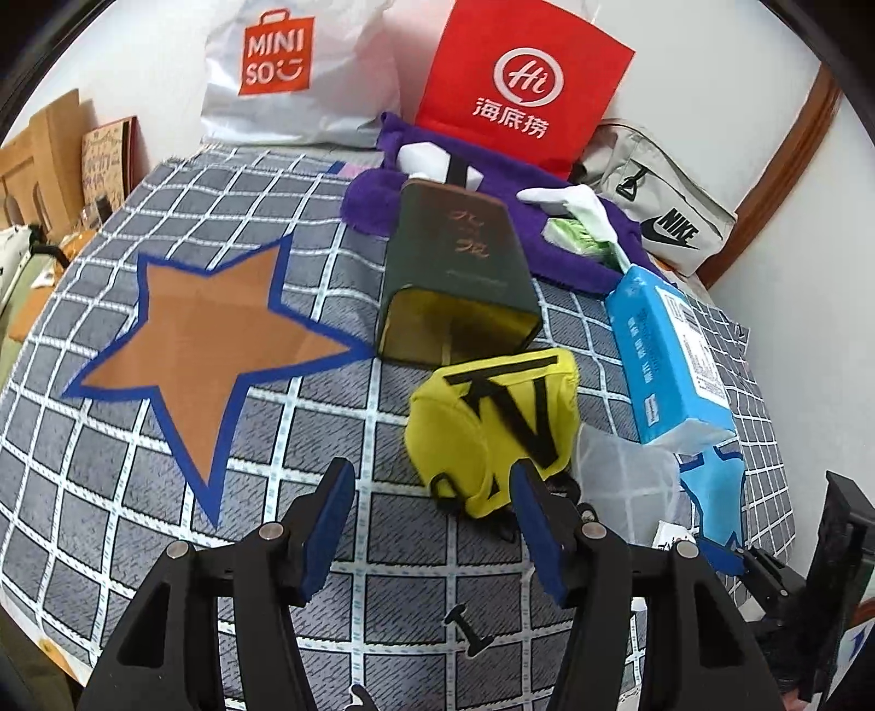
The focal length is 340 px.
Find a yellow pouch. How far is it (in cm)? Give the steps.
Location: (492, 421)
Opposite edges: (483, 359), (507, 507)
Size in pixels = √((507 - 483)² + (507 - 359)²) = 150 px
Actual size ≈ 7.4 cm
Distance from the camera = focal length · actual size / size in pixels = 340 · 7.4 / 150 = 16.8 cm
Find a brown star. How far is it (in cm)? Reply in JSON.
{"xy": [202, 350], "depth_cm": 15.8}
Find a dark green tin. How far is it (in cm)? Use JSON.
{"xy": [459, 273], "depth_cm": 15.6}
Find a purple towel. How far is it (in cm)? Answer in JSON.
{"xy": [572, 261], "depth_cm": 26.0}
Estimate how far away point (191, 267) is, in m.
0.18
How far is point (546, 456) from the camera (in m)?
0.18
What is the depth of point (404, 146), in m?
0.28
